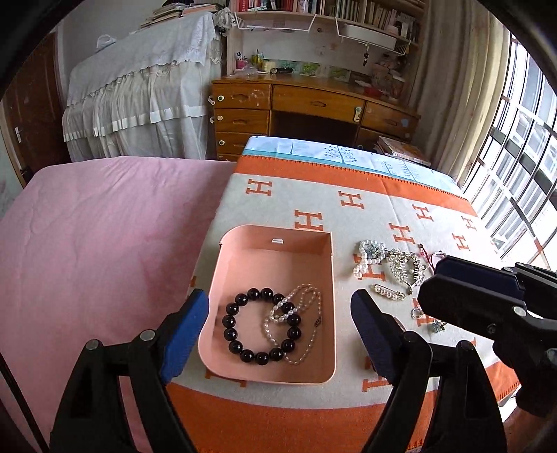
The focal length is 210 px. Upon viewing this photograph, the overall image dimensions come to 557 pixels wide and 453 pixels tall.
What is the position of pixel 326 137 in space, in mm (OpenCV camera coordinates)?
(309, -619, 1222)

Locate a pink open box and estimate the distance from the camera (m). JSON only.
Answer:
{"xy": [244, 251], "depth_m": 0.285}

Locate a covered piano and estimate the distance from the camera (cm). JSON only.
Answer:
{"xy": [146, 94], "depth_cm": 87.9}

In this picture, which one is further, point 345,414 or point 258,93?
point 258,93

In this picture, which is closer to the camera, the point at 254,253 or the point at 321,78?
the point at 254,253

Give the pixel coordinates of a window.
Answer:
(522, 157)

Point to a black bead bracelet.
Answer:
[259,326]

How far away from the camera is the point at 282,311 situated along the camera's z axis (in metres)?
0.236

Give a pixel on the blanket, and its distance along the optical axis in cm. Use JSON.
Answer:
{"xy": [348, 209], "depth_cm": 36.5}

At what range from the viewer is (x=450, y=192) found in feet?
1.490

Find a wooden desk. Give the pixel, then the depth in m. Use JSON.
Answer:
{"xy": [313, 108], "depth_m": 0.982}

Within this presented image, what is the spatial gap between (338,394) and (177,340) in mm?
197

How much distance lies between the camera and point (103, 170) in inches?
25.35

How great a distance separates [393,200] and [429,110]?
0.941m

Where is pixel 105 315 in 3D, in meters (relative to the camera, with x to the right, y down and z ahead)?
(-0.357, 0.165, 0.315)

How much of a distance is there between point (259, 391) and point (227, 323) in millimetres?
83

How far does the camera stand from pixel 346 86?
1022mm

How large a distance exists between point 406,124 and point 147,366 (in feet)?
4.373

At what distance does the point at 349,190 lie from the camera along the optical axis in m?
0.403

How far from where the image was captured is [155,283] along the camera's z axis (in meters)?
0.381

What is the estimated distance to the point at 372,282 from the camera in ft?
0.893

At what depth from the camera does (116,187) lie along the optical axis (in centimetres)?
57.1

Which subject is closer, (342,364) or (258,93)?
(342,364)
